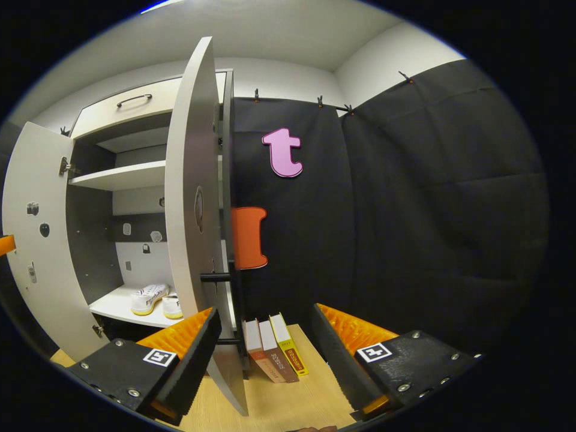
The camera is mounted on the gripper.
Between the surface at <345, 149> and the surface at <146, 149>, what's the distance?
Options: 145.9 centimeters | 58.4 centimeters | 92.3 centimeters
92.3 centimeters
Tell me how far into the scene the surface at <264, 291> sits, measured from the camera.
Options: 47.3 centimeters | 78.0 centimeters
78.0 centimeters
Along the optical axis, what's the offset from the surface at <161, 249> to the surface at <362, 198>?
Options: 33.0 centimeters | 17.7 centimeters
33.0 centimeters
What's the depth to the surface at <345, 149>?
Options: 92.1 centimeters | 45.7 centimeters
92.1 centimeters
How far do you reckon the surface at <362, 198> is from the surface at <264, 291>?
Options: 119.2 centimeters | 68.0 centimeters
68.0 centimeters
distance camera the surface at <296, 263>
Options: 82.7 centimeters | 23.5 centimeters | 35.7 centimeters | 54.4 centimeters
82.7 centimeters
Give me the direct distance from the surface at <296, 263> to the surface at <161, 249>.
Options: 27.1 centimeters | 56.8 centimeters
56.8 centimeters
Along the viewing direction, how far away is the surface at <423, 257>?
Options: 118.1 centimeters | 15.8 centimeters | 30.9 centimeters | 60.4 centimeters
60.4 centimeters
